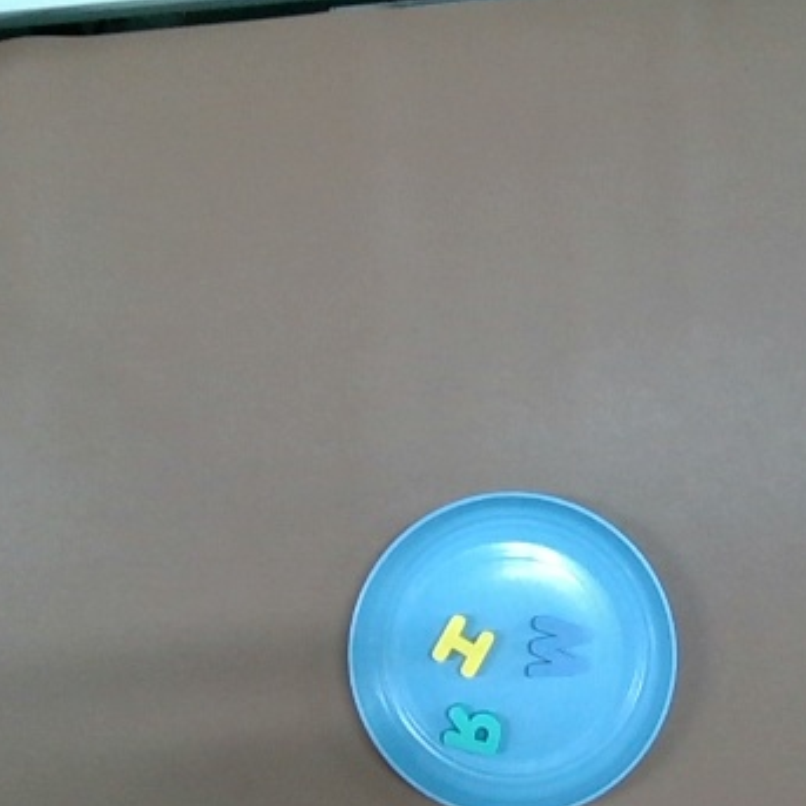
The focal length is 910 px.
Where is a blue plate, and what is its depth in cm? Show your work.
Pixel: (513, 645)
Opposite edges: (351, 656), (675, 656)
Span in the image = 675 − 351 = 324 px
Real span ≈ 19.6 cm
Distance = focal length × real span ÷ span in the image = 910 × 19.6 ÷ 324 = 55.0 cm
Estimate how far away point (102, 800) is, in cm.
58.0
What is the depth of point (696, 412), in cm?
56.7
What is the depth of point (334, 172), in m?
0.577
